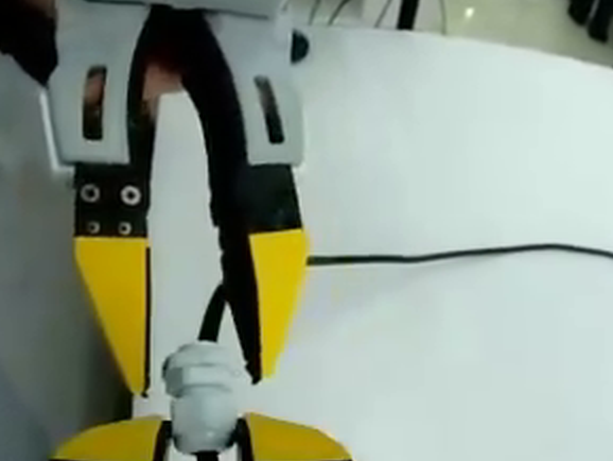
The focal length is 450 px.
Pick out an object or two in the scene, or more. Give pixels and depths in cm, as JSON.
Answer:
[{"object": "gland", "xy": [204, 396], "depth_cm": 11.7}]

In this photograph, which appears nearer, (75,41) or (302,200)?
(75,41)

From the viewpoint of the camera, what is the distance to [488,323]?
0.348 m

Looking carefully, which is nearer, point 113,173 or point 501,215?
point 113,173

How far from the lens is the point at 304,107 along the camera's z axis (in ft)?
1.530

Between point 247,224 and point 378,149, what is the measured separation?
0.329 meters

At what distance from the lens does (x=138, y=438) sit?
8.8 centimetres

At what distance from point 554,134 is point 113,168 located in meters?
0.572

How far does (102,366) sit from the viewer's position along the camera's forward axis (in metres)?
0.287

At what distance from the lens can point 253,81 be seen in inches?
5.83

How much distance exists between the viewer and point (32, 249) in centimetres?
26.4

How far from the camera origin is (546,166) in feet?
1.576

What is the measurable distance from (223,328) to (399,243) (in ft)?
0.539

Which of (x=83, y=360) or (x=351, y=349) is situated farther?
(x=351, y=349)

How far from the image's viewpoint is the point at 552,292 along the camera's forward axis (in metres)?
0.377

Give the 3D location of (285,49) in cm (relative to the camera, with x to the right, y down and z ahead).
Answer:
(-0.6, -6.6, 15.6)

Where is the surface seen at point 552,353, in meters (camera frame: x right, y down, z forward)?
(0.221, 0.106, 0.340)

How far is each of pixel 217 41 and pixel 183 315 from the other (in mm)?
217
